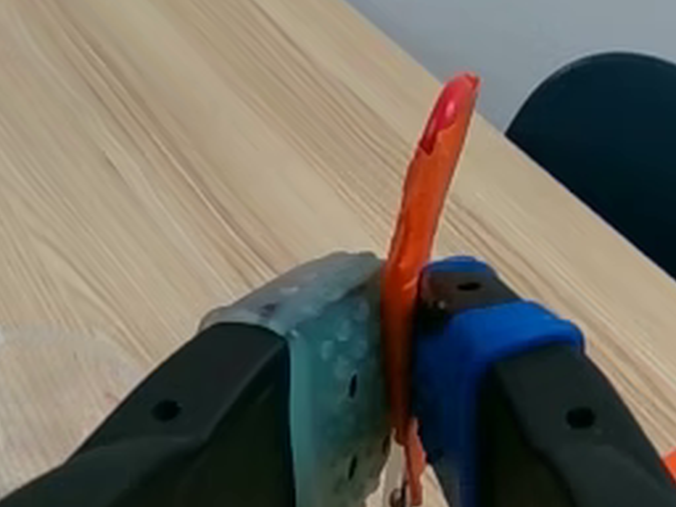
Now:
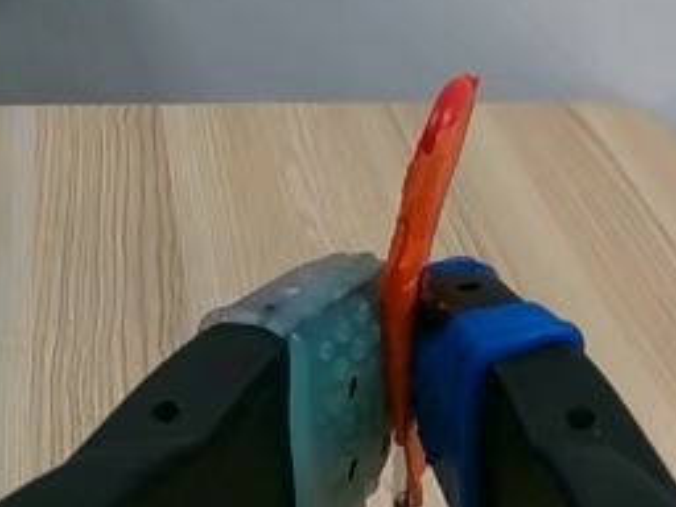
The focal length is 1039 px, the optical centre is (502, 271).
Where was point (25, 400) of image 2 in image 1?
out of view
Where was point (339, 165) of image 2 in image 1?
out of view
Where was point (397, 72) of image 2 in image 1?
out of view
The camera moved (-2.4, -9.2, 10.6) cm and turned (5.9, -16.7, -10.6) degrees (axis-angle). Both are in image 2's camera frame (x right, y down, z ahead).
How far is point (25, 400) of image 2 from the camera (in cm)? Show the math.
In image 1: out of view, so can't triangulate
Depth ≈ 50.1 cm
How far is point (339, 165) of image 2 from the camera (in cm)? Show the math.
In image 1: out of view, so can't triangulate
Depth ≈ 70.7 cm
